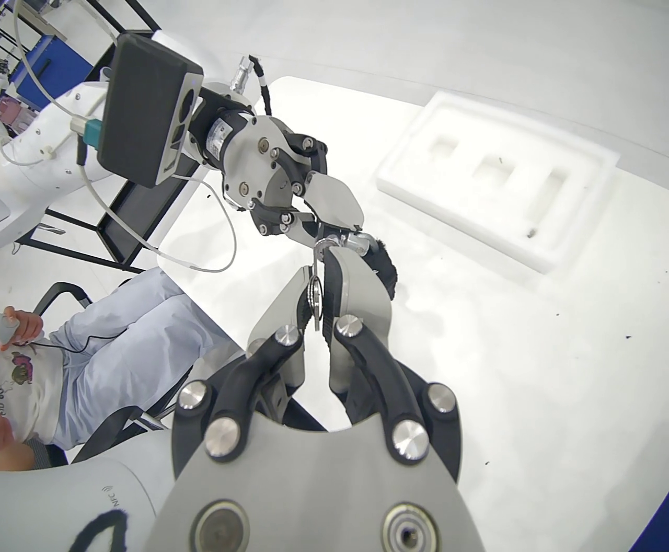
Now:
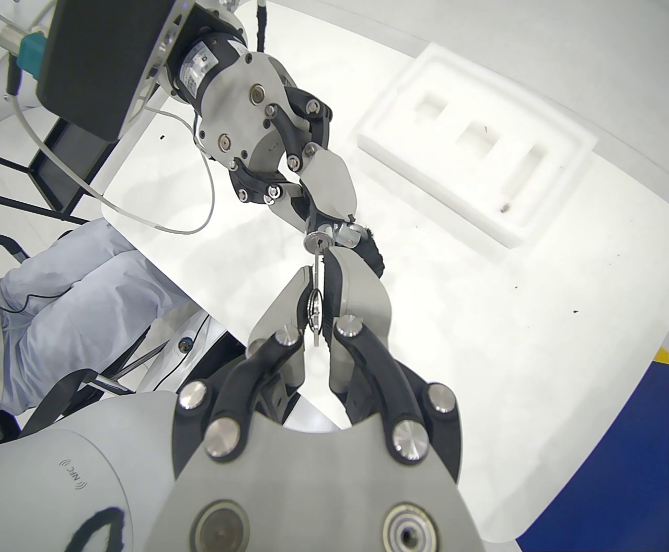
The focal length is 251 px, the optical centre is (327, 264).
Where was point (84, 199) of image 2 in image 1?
[142, 252]
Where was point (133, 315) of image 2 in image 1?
[178, 355]
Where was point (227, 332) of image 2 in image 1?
hidden
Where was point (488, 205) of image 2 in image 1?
[513, 232]
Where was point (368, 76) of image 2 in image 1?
[384, 127]
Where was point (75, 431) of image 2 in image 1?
[117, 459]
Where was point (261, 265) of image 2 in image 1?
hidden
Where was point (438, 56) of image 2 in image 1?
[446, 102]
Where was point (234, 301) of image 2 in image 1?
hidden
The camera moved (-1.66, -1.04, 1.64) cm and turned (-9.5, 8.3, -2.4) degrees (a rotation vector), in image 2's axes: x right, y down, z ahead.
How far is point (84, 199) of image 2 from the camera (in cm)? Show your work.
In image 1: (142, 252)
Lens distortion: too large to triangulate
Depth by eye: about 129.4 cm
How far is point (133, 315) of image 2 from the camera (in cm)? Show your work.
In image 1: (178, 355)
Lens distortion: small
Without the rotation = (178, 355) rotated by (9.5, -8.3, 2.4) degrees = (129, 310)
Parallax in y = 310 - 315 = -5 px, too small to triangulate
Depth by eye: about 61.5 cm
